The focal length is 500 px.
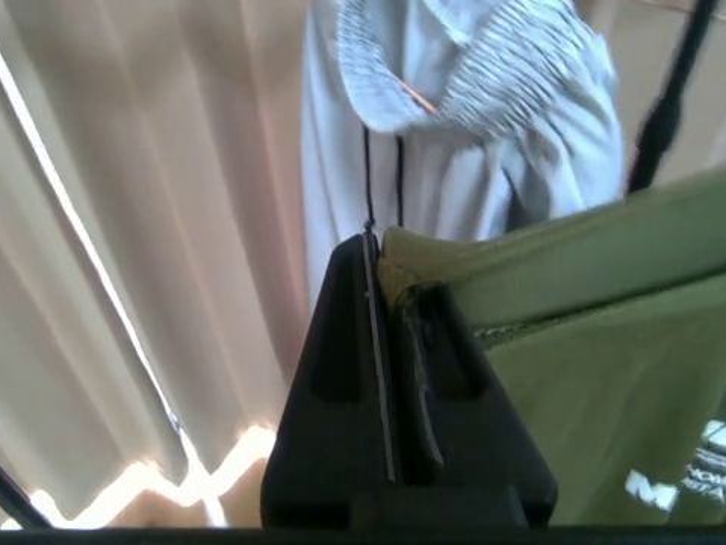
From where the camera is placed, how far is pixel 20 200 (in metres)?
0.588

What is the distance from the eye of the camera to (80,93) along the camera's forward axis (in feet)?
1.789

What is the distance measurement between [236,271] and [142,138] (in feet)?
0.792

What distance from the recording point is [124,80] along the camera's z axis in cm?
55.7

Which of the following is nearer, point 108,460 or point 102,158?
point 102,158

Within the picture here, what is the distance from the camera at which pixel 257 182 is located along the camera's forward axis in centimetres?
68.4

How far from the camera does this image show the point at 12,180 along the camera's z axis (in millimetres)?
571

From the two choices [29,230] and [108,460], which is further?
[108,460]

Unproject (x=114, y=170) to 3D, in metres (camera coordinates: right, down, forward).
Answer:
(-0.318, -0.130, 0.605)

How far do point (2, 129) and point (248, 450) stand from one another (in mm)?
779

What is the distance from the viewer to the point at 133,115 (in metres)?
0.582

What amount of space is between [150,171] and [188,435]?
549 millimetres

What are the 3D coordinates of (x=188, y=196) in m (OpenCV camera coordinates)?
(-0.242, -0.106, 0.663)

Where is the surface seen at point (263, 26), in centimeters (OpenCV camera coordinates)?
(-12.0, -29.5, 57.8)

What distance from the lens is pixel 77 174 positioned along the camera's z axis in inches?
23.31

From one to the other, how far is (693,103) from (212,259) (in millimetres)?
825

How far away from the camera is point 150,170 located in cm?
62.6

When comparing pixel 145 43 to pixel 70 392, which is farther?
pixel 70 392

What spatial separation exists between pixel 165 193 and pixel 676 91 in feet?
1.977

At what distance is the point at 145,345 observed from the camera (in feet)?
2.537
